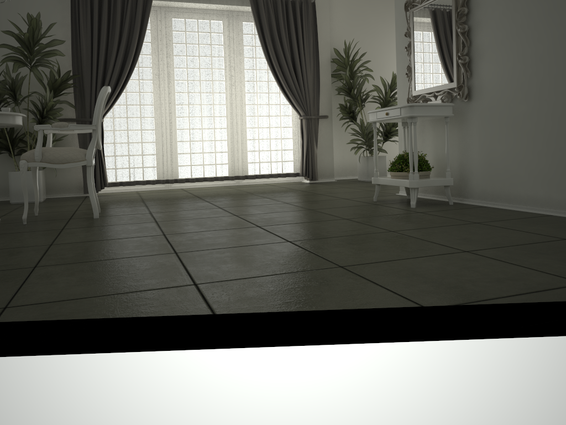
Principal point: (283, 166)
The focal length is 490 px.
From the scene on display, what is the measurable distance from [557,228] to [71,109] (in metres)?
5.48

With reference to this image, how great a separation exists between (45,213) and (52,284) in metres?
2.70

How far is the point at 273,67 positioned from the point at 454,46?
325 cm

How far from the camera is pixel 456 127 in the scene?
4.03m

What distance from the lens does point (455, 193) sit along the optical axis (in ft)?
13.4

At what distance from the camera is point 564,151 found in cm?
307

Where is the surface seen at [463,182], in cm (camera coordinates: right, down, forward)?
(147, 13, 398)

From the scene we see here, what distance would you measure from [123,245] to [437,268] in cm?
161

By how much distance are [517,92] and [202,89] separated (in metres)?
4.23

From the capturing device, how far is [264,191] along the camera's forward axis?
5879mm

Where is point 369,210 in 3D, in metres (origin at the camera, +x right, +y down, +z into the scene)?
(0.66, 0.34, 3.71)

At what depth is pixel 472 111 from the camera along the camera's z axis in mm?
3838

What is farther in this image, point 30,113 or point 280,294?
point 30,113

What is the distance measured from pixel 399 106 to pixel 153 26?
385 cm

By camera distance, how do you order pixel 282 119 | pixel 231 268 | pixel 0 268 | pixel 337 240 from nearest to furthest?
1. pixel 231 268
2. pixel 0 268
3. pixel 337 240
4. pixel 282 119

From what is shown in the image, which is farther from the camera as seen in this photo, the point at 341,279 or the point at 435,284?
the point at 341,279

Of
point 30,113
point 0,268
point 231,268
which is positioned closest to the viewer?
point 231,268

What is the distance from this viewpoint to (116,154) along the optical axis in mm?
6204

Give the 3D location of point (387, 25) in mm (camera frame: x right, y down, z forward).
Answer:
(1688, -2272, 7865)

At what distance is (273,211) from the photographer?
3850 millimetres

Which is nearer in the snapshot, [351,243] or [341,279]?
[341,279]

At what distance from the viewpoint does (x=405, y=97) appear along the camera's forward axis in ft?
15.5

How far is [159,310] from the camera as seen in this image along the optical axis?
150 centimetres
